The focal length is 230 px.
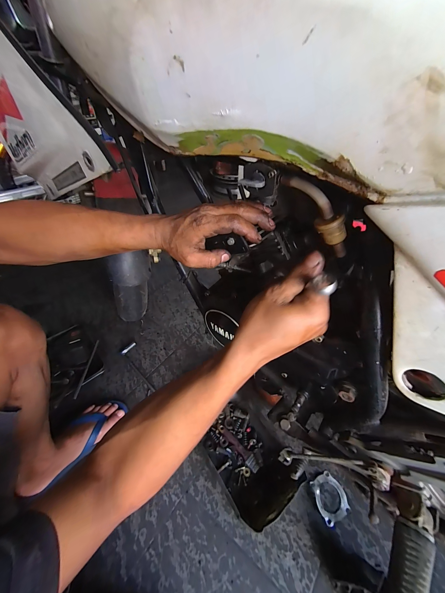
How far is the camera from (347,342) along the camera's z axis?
10.75 inches

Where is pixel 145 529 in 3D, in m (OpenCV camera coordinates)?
(-0.167, 0.505, 0.496)

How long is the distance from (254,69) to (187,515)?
74.4cm

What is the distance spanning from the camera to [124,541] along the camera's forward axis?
18.98 inches

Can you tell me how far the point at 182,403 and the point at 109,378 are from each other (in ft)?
1.968

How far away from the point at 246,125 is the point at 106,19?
13.8 centimetres

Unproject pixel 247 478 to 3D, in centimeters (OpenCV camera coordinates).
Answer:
(6.1, 43.9, 55.1)

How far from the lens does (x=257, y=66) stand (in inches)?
6.01

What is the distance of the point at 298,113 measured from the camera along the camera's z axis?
0.158 meters

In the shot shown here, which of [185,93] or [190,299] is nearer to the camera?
[185,93]

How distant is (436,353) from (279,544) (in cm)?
56.8

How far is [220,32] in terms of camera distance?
150mm

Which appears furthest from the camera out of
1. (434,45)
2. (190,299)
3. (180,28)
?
(190,299)

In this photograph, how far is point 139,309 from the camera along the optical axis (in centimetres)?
70.1

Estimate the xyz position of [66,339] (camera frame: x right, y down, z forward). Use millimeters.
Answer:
(-492, 136, 722)

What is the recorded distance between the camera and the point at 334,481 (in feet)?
1.838

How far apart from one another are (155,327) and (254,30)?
32.93 inches

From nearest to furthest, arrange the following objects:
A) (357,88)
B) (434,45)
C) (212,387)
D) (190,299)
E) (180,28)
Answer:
(434,45) → (357,88) → (180,28) → (212,387) → (190,299)

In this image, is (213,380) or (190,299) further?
(190,299)

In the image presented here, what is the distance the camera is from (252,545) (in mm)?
483

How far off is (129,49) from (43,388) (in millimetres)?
516

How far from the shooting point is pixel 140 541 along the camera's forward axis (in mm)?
483

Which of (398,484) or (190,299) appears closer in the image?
(398,484)
